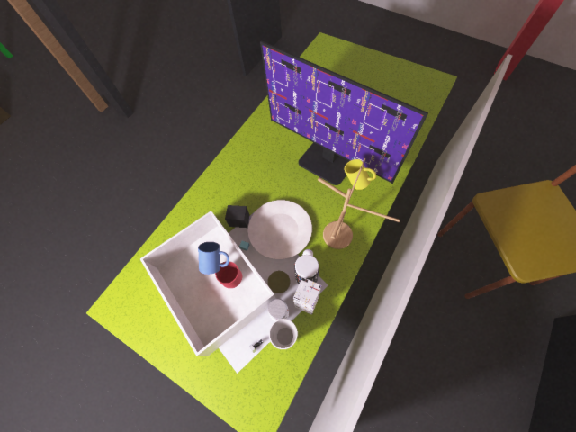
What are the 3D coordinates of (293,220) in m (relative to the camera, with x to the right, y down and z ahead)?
(0.024, 0.017, 1.236)

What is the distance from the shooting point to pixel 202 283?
3.744 ft

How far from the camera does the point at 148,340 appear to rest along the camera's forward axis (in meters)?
1.067

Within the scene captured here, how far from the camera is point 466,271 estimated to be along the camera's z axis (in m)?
1.745

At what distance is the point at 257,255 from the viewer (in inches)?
46.55

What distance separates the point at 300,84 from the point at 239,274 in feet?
2.345

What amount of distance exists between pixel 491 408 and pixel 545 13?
7.799ft

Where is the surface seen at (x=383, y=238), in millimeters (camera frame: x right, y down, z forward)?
(593, 142, 1856)

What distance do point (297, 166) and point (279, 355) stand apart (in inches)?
30.76

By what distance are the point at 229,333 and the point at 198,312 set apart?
175mm

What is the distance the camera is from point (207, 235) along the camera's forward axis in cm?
122.7

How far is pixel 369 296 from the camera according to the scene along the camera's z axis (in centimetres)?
171.2

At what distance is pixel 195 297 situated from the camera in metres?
1.120

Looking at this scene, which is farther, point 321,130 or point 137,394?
point 137,394

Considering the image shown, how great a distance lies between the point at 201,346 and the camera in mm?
1014

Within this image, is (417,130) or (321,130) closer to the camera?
(417,130)

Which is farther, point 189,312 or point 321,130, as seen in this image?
point 321,130

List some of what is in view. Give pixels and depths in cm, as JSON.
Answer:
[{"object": "can", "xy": [277, 310], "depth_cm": 97.0}, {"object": "jar", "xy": [307, 268], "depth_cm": 99.7}, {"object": "box", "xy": [237, 216], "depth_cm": 117.2}]
